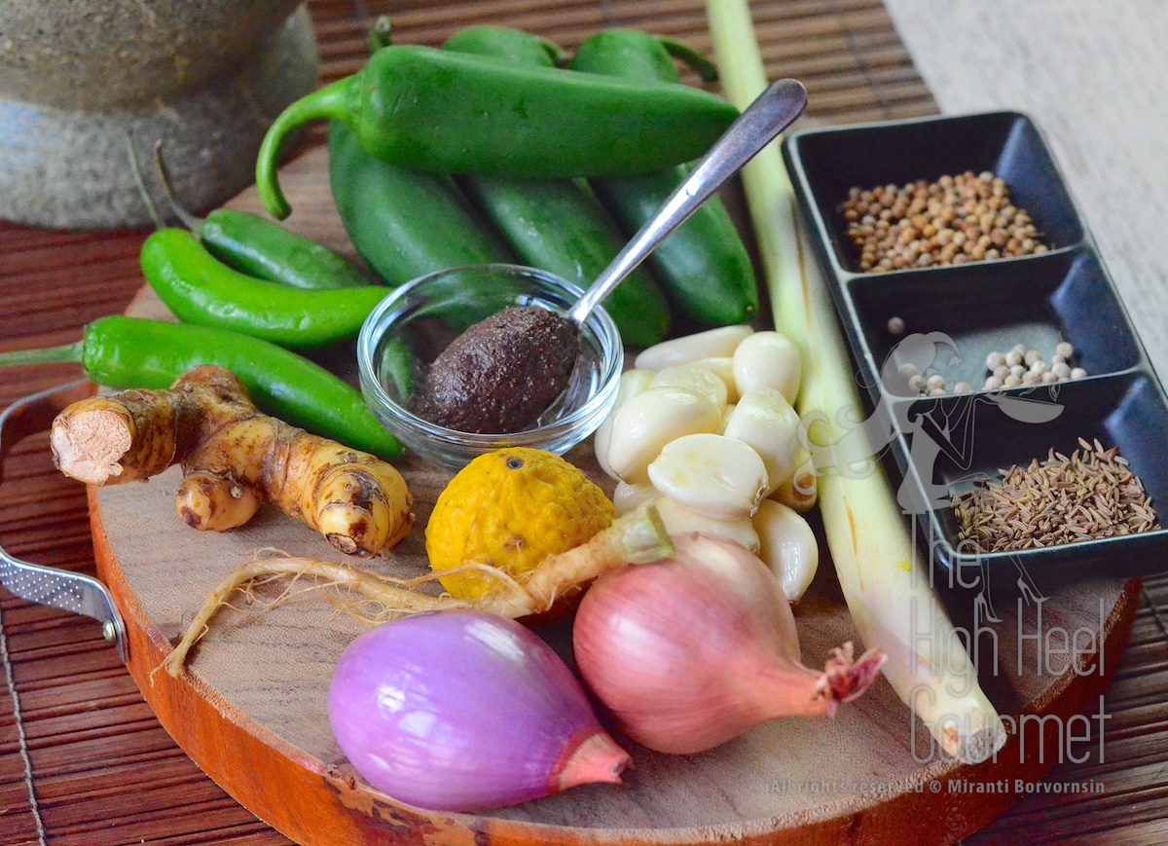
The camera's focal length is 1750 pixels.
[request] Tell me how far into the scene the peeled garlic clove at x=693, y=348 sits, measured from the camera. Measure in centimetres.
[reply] around 44.5 cm
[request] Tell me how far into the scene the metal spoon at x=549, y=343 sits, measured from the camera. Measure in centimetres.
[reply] around 42.8 cm
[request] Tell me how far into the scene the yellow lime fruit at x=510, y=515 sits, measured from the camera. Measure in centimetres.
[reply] around 37.8 cm
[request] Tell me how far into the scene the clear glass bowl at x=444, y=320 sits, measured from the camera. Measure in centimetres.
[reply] around 45.8 cm
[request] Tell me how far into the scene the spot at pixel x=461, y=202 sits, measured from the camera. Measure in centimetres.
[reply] around 47.4 cm
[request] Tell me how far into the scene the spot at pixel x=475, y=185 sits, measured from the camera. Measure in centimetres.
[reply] around 47.6 cm
